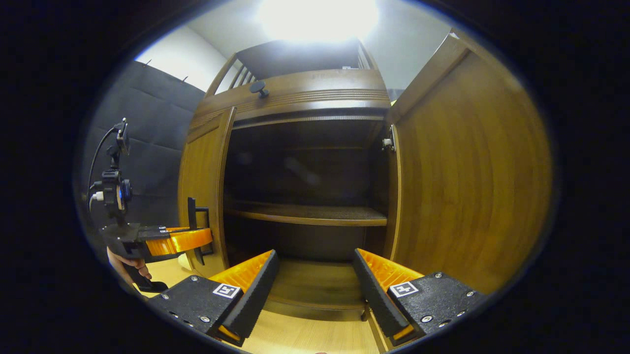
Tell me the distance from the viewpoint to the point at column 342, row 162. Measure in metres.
0.560 m
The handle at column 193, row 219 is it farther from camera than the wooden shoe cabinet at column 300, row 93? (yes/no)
No
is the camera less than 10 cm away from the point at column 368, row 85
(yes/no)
No
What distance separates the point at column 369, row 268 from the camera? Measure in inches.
4.1 in
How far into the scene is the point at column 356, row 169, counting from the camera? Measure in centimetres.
55.2 cm
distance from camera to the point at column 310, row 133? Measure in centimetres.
38.3 cm
